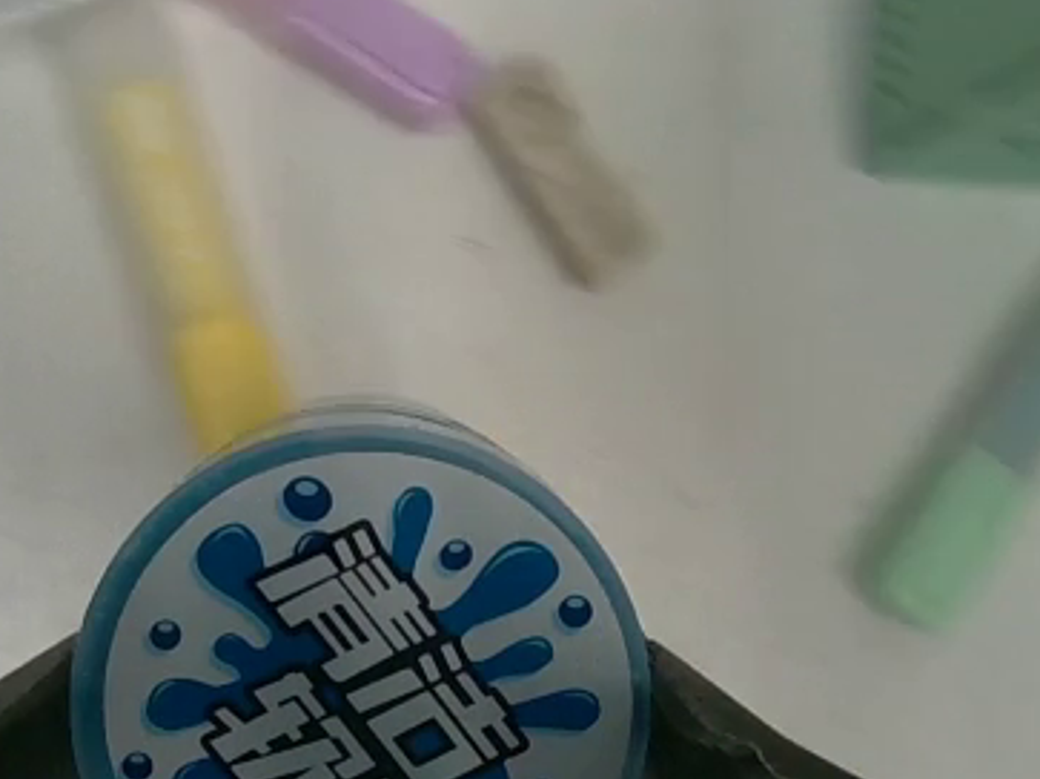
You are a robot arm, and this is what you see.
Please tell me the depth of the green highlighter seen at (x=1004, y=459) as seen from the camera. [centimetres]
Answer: Approximately 29.1 centimetres
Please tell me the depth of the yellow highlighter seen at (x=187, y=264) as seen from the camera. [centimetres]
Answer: Approximately 25.9 centimetres
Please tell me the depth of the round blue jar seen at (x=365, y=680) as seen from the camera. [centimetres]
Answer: Approximately 11.9 centimetres
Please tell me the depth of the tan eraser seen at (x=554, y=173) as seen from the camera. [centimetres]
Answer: Approximately 26.7 centimetres
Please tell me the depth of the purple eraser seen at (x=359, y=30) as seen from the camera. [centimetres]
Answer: Approximately 25.4 centimetres
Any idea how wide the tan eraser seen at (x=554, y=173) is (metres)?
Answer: Approximately 0.020 metres
